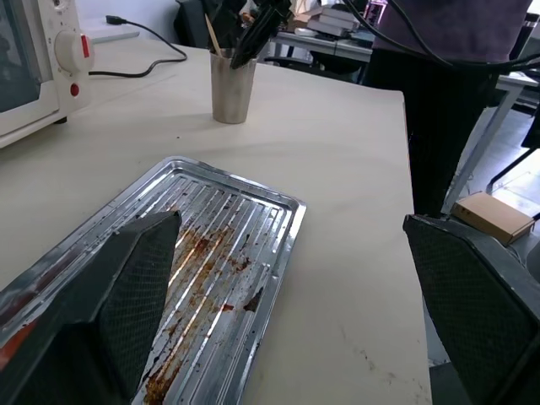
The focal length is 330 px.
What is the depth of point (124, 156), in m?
0.347
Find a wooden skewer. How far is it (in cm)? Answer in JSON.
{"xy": [211, 29], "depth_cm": 38.3}
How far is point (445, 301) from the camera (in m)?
0.079
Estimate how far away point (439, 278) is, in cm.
8.2
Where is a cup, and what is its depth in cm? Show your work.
Pixel: (231, 83)
Edges: (212, 86), (251, 86)
Size in pixels = 251 - 212 = 39 px
Physical size ≈ 5.2 cm
Distance from the camera = focal length · physical size / size in pixels = 330 · 5.2 / 39 = 44.0 cm
